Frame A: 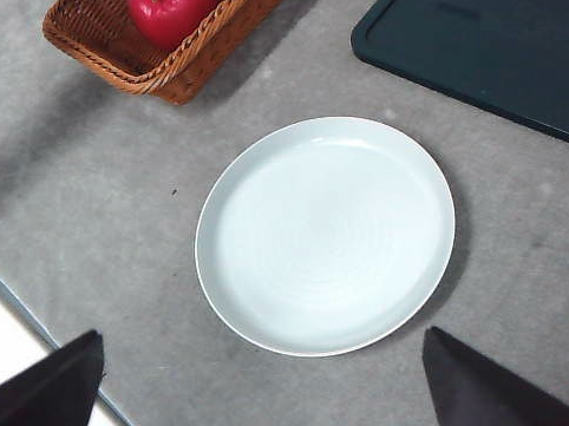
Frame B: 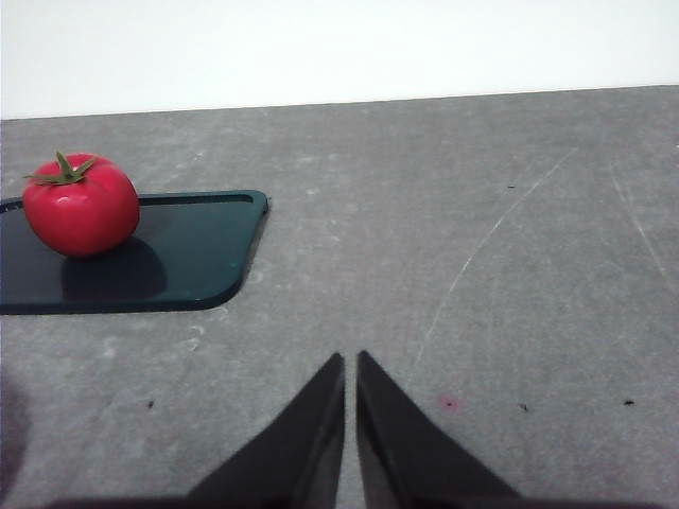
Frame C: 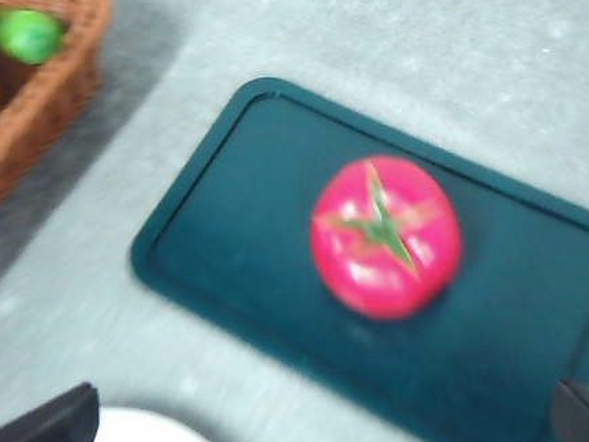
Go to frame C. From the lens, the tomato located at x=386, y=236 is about 29 centimeters away.
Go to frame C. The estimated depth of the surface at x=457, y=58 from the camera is 40 centimeters.
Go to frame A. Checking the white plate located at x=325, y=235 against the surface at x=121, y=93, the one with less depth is the white plate located at x=325, y=235.
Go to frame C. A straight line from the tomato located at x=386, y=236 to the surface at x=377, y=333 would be 7 centimeters long.
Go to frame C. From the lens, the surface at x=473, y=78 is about 39 centimeters away.
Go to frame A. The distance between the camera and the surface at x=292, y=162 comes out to 42 centimeters.
